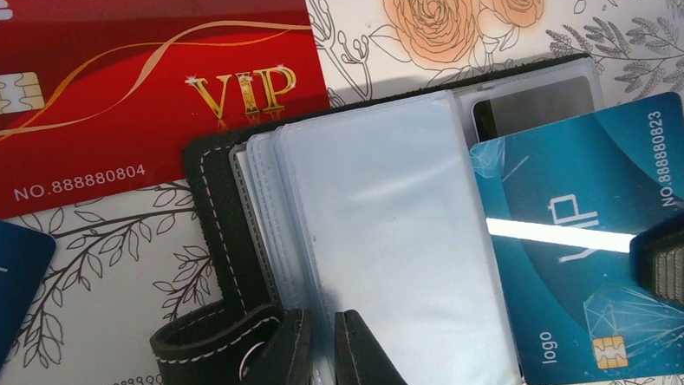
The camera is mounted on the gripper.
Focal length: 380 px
Prompt: How far is it from the fingertips to the Vip card @ <103, 74>? Reply in plain English.
Response: The Vip card @ <103, 74> lies roughly 83 millimetres from the fingertips.

Prompt: Advance the TCP 13 millimetres along its approach direction: would it remain short of the blue card @ <580, 176>? True or false?
Response: True

Prompt: Where's the blue card @ <580, 176> relative to the claw, left or right? Reply in plain English.
Response: In the photo, the blue card @ <580, 176> is found to the right of the gripper.

Prompt: My camera shows the blue card @ <580, 176>; should I move up or down in this frame to point straight at it? Reply in plain English.
Response: In the wrist camera image, pointing straight at the blue card @ <580, 176> requires the gripper to move up.

